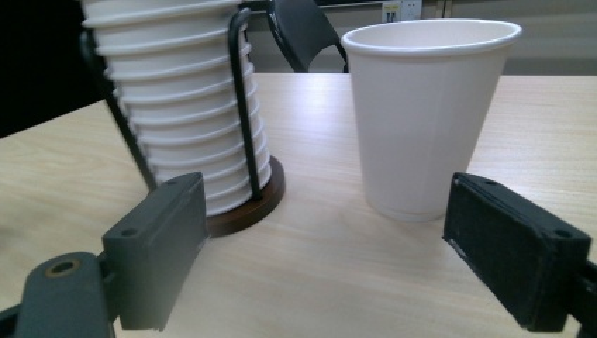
- The single cup seen at (428,111) further away than the spot at (233,231)?
(1) No
(2) Yes
- (1) No
- Find the depth of the spot at (524,223).
(1) 109 millimeters
(2) 67 millimeters
- (2) 67 millimeters
- How much distance separates the camera from the spot at (248,76)?
(1) 98 millimeters
(2) 185 millimeters
- (2) 185 millimeters
